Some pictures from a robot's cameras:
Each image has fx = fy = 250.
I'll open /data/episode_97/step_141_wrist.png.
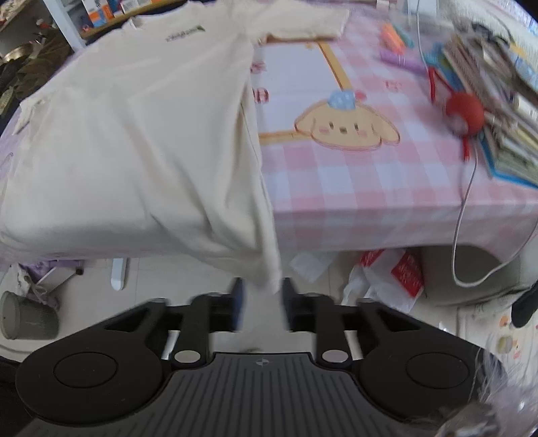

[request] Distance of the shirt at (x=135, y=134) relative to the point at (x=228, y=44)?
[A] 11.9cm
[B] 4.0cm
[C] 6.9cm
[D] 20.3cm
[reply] D
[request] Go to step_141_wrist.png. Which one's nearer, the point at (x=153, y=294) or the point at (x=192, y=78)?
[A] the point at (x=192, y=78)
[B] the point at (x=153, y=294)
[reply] A
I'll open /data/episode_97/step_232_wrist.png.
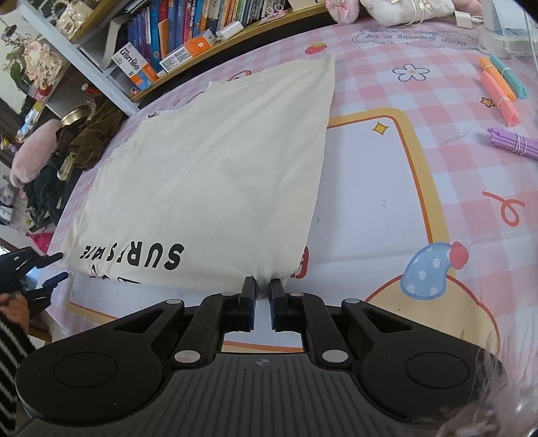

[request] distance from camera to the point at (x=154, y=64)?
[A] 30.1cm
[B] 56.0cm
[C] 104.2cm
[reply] B
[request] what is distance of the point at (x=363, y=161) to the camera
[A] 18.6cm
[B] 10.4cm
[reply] A
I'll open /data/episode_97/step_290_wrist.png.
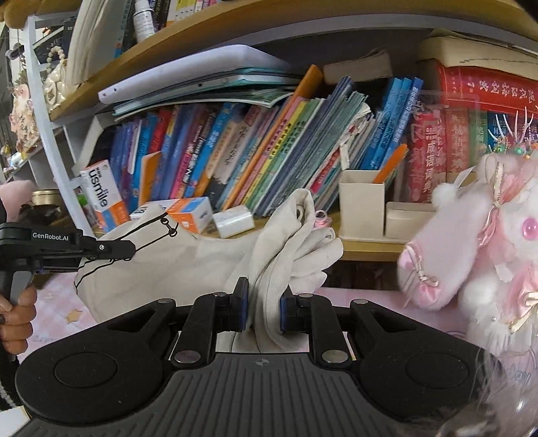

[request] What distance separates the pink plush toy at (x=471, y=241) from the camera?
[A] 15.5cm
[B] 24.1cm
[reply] A
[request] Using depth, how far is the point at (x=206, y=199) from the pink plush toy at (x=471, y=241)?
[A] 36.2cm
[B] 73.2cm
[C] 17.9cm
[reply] A
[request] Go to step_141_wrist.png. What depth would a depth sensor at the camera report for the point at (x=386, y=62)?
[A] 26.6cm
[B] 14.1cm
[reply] A
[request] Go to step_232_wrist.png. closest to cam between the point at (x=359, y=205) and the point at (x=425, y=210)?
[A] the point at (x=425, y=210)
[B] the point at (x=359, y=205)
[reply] A
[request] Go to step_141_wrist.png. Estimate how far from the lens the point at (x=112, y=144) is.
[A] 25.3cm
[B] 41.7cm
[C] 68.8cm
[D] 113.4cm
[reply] A
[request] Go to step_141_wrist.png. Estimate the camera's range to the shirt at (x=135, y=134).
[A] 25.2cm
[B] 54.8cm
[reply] A
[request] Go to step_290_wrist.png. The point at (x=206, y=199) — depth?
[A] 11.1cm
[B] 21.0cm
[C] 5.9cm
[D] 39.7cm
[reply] D
